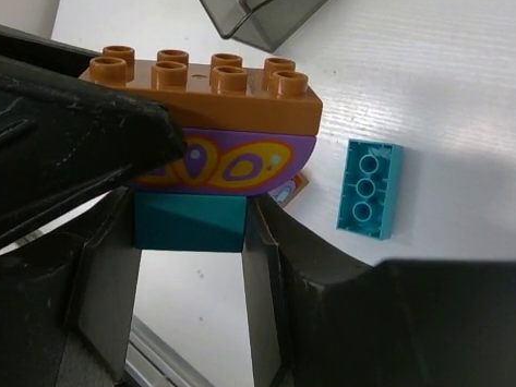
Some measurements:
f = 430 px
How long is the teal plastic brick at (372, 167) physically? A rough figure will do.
It's 62 millimetres long.
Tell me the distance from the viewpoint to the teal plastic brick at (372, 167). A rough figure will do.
289 millimetres, roughly.
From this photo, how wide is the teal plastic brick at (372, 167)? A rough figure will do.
The teal plastic brick at (372, 167): about 35 millimetres.
